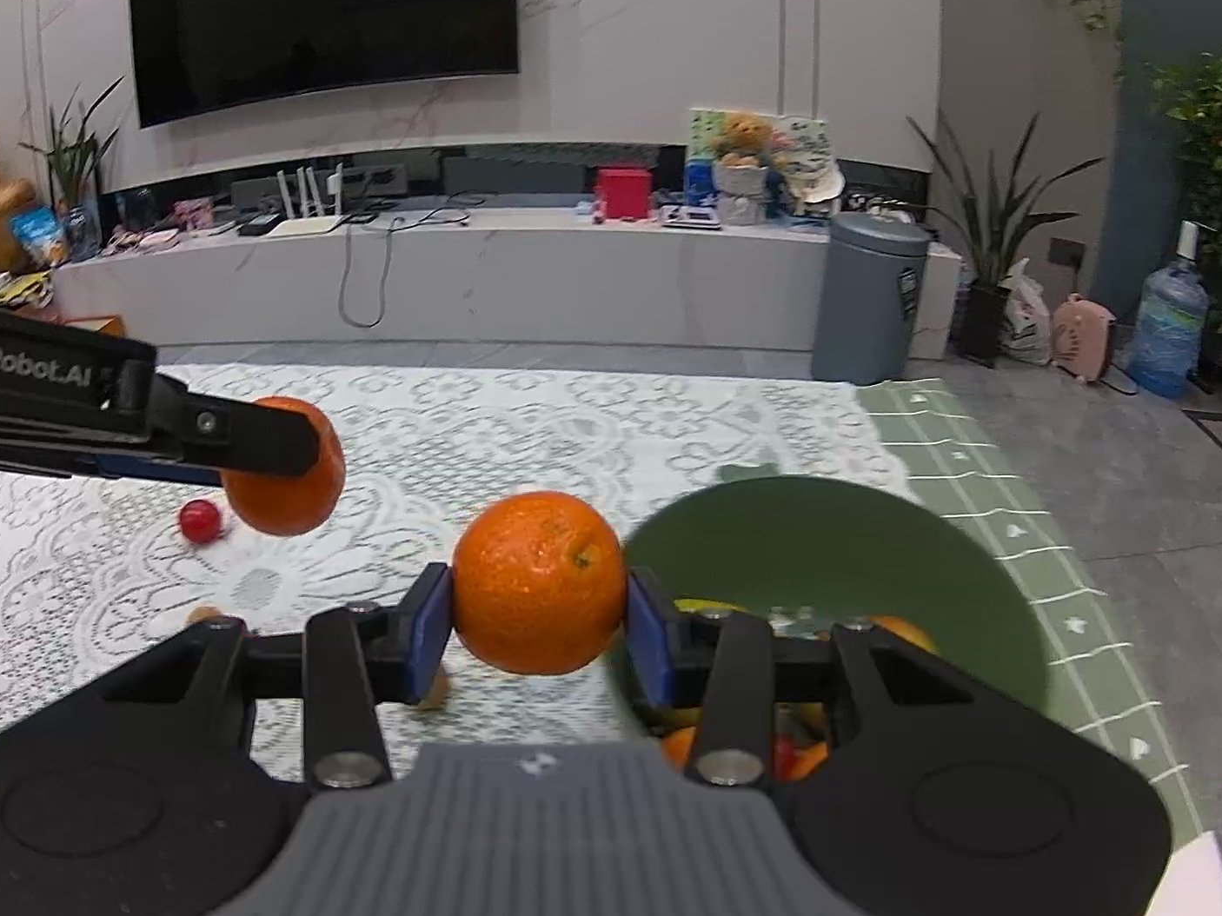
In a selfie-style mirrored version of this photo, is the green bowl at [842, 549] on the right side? No
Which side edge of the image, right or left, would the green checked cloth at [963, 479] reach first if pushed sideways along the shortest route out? Right
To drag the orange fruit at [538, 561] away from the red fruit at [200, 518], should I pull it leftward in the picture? No
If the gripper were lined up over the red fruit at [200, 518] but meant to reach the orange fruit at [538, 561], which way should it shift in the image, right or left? Right
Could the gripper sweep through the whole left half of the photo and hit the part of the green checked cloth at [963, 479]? No
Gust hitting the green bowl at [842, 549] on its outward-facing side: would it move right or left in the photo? Left
